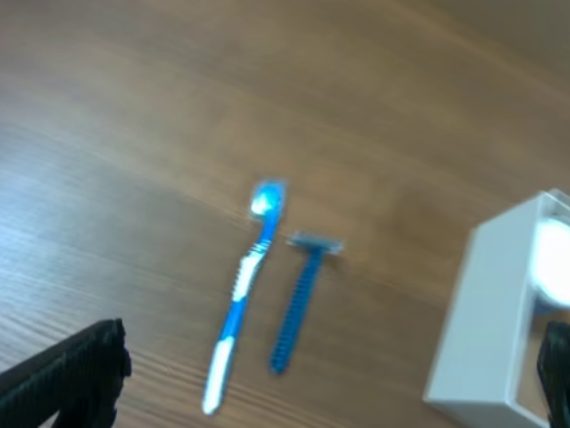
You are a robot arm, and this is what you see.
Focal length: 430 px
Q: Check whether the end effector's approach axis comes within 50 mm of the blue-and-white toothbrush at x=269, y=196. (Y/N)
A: N
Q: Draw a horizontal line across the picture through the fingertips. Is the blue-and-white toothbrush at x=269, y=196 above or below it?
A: above
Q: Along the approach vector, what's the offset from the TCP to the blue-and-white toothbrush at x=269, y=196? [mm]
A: 276
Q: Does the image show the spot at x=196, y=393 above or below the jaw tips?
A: below
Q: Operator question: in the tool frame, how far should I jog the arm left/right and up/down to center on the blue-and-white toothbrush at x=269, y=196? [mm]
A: left by 60, then down by 104
